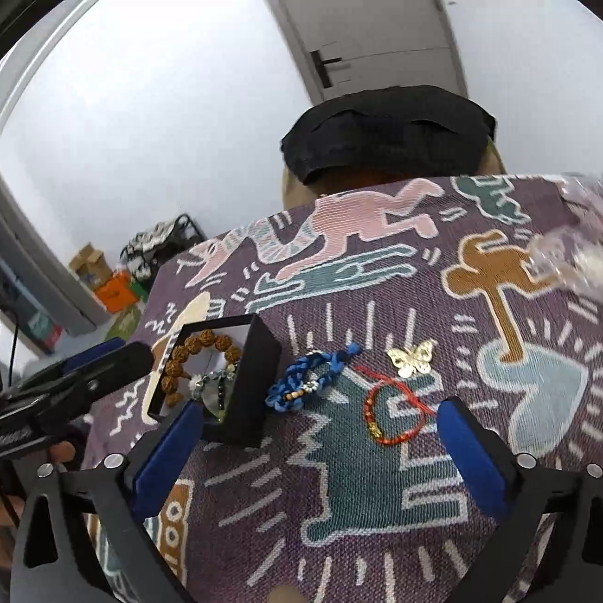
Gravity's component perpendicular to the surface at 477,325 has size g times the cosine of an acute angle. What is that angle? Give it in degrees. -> 0
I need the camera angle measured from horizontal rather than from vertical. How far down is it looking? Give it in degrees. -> 41
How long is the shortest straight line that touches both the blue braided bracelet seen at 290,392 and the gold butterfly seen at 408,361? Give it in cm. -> 2.7
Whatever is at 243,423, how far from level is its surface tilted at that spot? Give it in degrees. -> 90
